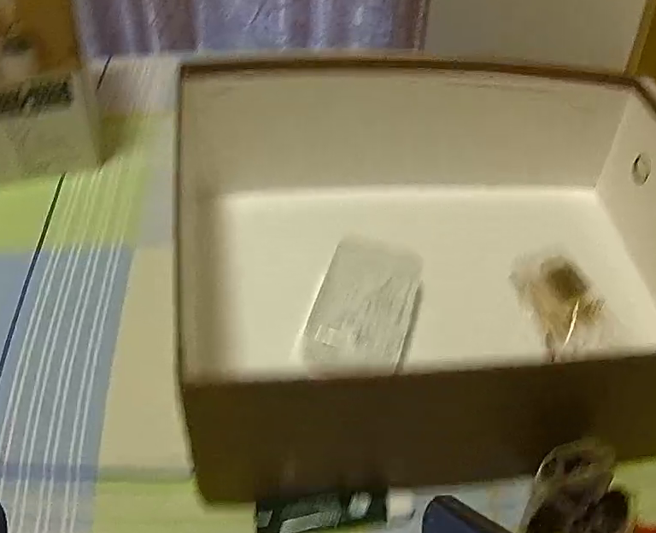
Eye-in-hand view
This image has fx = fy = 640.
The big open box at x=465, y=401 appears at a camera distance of twenty-six centimetres.
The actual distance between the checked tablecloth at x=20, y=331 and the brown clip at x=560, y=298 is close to thirty-five centimetres.
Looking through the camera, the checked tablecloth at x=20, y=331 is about thirty-seven centimetres away.
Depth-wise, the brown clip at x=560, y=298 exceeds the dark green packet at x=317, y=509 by nine centimetres.
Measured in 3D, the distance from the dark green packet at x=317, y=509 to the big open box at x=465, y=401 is ten centimetres.
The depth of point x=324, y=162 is forty-six centimetres.
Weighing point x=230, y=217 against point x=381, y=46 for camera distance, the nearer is point x=230, y=217.
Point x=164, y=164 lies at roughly fifty centimetres from the camera.
